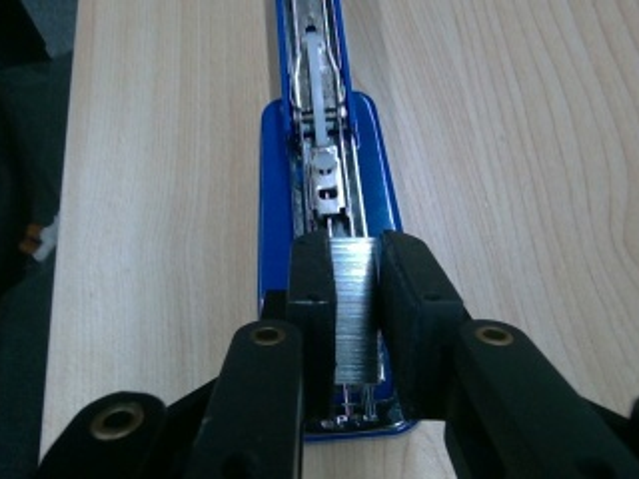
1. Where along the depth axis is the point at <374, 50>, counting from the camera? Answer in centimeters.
About 20.1 cm from the camera.
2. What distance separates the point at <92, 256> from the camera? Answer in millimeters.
It's roughly 176 mm from the lens.
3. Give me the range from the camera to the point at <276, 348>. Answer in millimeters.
Roughly 68 mm from the viewpoint.
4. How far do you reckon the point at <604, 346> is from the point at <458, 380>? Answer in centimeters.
Close to 11.7 cm.
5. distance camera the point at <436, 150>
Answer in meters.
It's roughly 0.183 m from the lens.
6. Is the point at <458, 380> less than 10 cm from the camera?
Yes.
